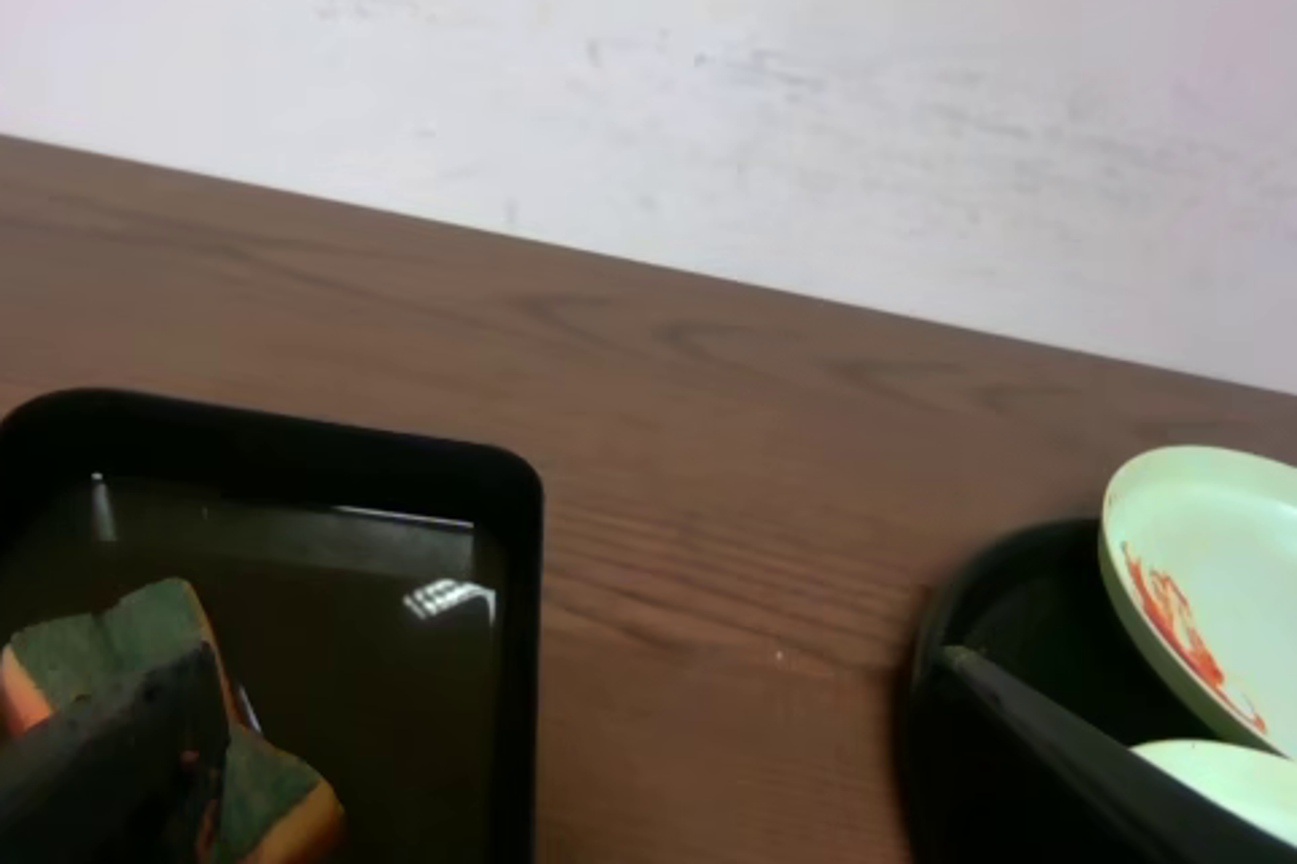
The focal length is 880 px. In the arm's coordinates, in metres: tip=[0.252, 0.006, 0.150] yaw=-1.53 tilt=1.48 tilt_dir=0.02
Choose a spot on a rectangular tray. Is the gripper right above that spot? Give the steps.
Rectangular tray: at (383, 671)
Where the gripper would land: below the image
Error right in the image: about -0.031 m
Error up in the image: about 0.131 m
Image right, in the arm's axes = (cos(yaw), sin(yaw)) = (cos(-1.53), sin(-1.53)) = (0.041, -0.999)
Image up, in the arm's axes = (-sin(yaw), cos(yaw)) = (0.999, 0.041)
Move = error right * image right + error up * image up = -0.031 * (0.041, -0.999) + 0.131 * (0.999, 0.041) = (0.130, 0.036) m
Target = tip + move = (0.252, 0.006) + (0.130, 0.036) = (0.382, 0.042) m
Distance to move = sqrt(0.130^2 + 0.036^2) = 0.135 m
Lined up (within 0.02 m)? 0.135 >= 0.02, so no
